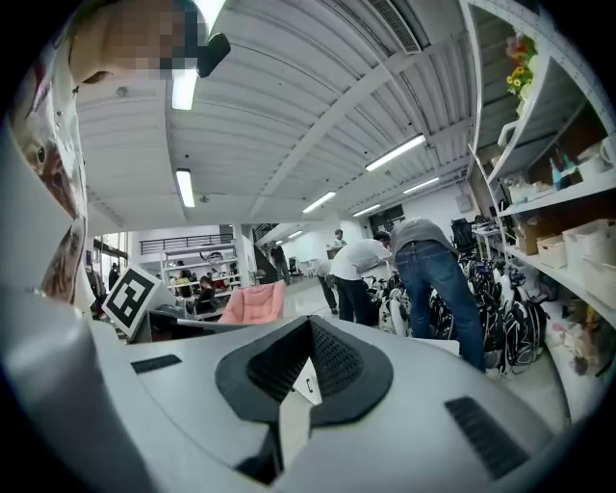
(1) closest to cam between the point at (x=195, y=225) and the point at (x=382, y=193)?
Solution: the point at (x=195, y=225)
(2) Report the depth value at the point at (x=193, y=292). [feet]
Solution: 9.6 ft
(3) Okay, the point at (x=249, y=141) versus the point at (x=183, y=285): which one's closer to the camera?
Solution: the point at (x=249, y=141)
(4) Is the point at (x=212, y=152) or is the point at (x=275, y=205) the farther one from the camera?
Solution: the point at (x=275, y=205)
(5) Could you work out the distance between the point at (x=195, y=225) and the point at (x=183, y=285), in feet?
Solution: 5.9 ft
